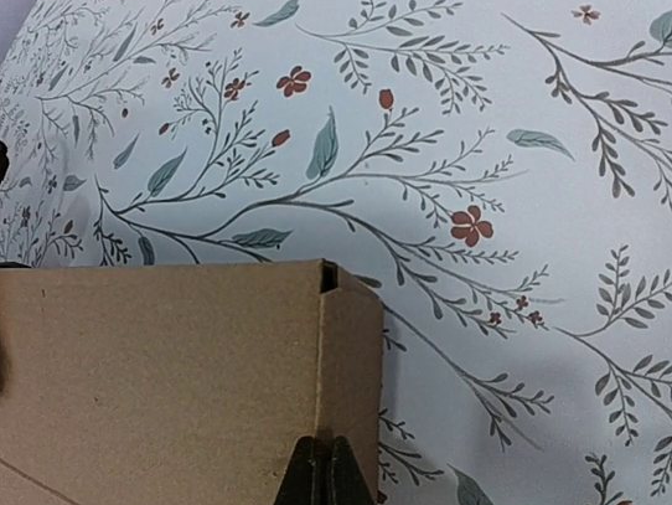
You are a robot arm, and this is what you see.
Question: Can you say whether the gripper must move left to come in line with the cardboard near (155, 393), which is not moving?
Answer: Yes

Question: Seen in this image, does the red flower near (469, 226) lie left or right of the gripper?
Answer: right

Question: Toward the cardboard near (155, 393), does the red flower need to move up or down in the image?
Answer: down

